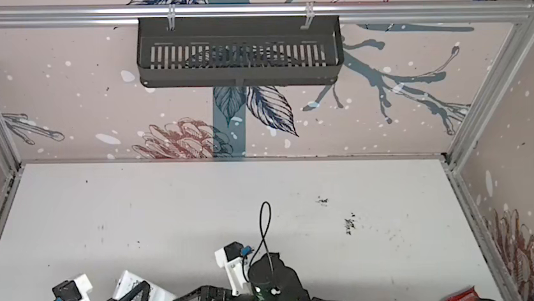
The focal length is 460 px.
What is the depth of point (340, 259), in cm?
105.9
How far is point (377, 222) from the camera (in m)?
1.116
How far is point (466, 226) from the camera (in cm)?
110.5
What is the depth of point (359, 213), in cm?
112.4
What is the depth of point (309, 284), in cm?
101.3
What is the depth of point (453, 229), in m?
1.096
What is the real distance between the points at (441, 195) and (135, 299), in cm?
84.1
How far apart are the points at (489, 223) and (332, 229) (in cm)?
39.7
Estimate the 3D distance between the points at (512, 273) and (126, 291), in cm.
87.7
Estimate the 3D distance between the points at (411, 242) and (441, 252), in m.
0.066
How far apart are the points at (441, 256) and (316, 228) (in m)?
0.280
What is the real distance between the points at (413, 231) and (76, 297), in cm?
79.3
